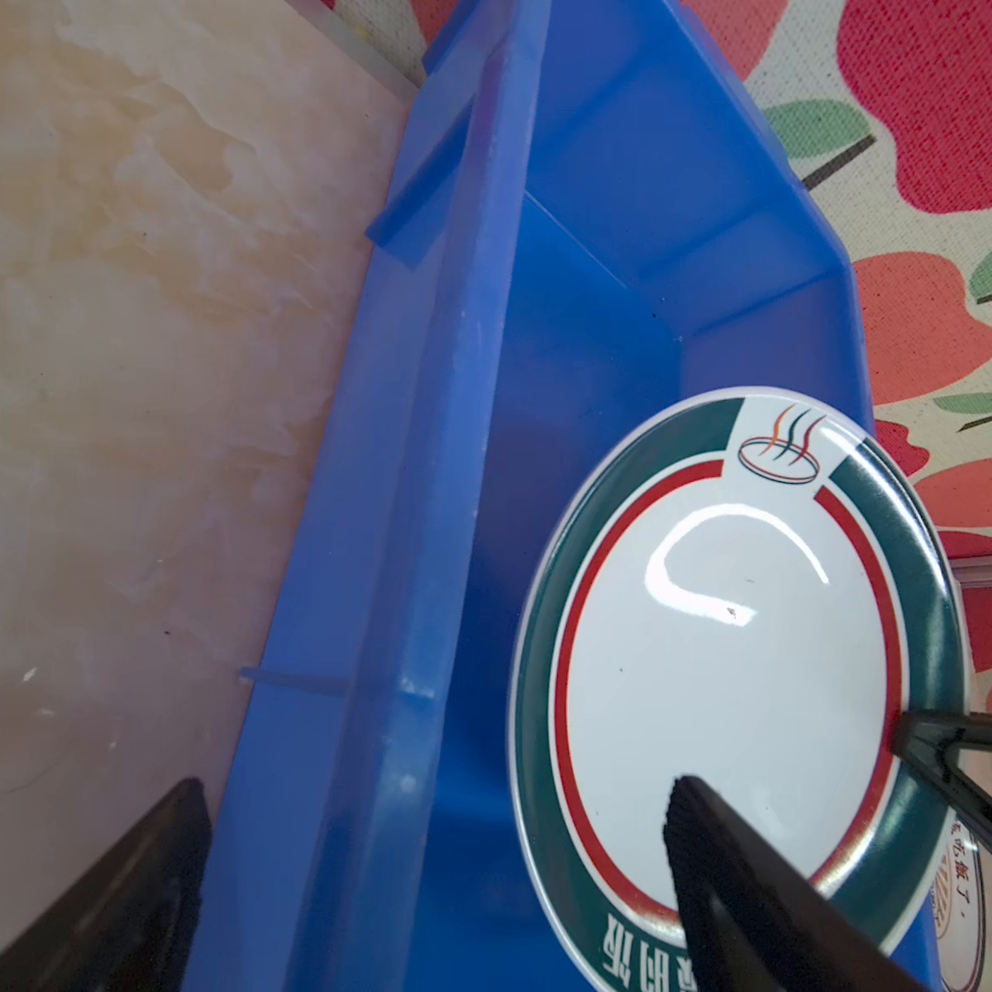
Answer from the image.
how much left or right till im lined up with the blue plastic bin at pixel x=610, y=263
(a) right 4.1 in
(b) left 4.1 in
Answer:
(a)
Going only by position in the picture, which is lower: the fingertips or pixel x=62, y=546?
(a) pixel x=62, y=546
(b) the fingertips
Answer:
(b)
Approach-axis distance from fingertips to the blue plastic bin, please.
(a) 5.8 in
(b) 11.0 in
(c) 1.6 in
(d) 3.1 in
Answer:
(b)
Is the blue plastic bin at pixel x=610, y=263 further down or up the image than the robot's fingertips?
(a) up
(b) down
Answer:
(a)
